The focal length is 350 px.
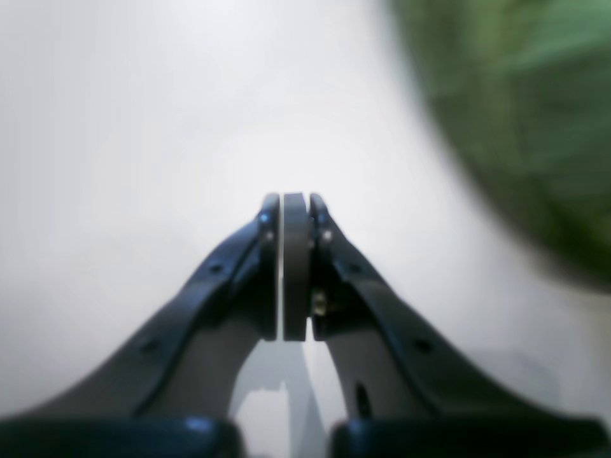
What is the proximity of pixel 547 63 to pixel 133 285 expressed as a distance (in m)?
0.228

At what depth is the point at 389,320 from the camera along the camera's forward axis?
0.069 m

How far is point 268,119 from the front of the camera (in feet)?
0.594

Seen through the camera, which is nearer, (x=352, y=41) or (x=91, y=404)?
(x=91, y=404)

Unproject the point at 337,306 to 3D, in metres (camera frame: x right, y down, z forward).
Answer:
(0.008, 0.020, 0.090)

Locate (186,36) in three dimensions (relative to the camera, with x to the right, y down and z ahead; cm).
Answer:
(-6.7, -10.9, 19.3)

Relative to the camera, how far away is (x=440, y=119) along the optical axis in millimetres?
184

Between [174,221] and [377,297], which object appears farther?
[174,221]

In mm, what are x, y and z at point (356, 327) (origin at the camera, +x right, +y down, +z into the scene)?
(11, 22, 79)

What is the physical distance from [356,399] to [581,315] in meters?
0.131

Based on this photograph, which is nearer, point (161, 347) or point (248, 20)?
point (161, 347)

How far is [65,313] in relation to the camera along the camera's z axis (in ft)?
0.485

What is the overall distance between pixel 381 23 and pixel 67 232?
20.2 cm

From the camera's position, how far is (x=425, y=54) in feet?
0.620

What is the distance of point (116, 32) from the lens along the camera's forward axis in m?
0.190

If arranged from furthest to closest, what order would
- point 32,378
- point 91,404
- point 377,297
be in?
1. point 32,378
2. point 377,297
3. point 91,404

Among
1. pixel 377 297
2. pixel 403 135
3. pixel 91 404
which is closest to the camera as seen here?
pixel 91 404

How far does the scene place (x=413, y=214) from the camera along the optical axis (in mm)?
168

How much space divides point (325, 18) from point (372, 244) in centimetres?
13.4

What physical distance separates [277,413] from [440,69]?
7.27 inches

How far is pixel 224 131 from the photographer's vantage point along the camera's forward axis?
178 millimetres

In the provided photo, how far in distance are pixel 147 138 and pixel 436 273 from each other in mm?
157

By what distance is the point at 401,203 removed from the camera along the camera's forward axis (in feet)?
0.557
